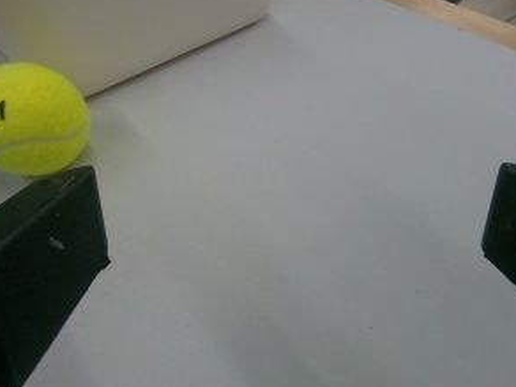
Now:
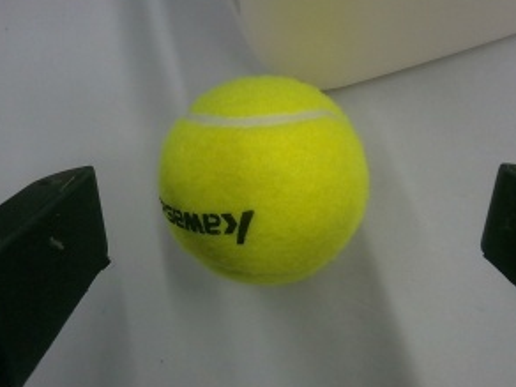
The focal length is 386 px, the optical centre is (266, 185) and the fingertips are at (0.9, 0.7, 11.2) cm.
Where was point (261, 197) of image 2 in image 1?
[7, 93]
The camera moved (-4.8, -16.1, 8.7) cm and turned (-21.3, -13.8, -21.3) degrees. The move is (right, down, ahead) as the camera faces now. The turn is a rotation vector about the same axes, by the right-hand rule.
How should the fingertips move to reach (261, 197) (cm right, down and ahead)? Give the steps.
In image 1: (7, 93)
Lens distortion: small
With the camera's turn undone = (7, 93) rotated by (21.3, 13.8, 21.3) degrees = (166, -143)
Disparity in y = -143 - 197 = -340 px
Pixels from centre = -143 - 185 = -328 px
Depth = (focal length * move down - pixels from centre * move ahead) / disparity = (386 * (-16.1) - (-328) * 8.7) / (-340) = (-6214.6 - (-2853.6)) / (-340) = -3361 / (-340) = 9.9 cm
Right of the camera = (x - centre x) * depth / focal length = (261 - 266) * 9.9 / 386 = -0.1 cm
Down from the camera = (y - centre y) * depth / focal length = (197 - 185) * 9.9 / 386 = 0.3 cm
Offset = (right, down, depth) - fingertips = (-0.1, 0.3, 9.9) - (0.9, 0.7, 11.2) = (-1.0, -0.4, -1.3) cm
Is that point where the fingertips would close? yes
